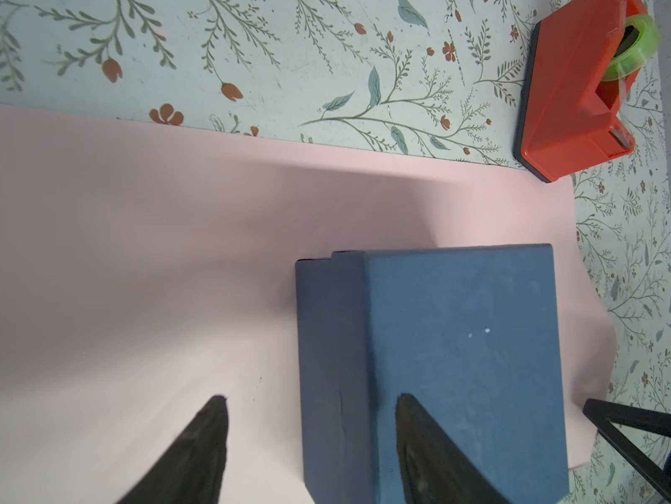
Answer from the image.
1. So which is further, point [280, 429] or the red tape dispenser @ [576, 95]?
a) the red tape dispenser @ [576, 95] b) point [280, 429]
a)
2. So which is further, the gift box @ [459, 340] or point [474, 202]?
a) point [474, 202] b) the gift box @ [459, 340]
a)
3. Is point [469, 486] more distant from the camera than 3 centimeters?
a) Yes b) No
a)
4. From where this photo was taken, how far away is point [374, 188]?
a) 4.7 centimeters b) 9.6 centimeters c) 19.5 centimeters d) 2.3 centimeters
c)
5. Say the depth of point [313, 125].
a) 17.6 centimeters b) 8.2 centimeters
a)
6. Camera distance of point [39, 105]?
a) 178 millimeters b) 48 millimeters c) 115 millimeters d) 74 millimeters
c)
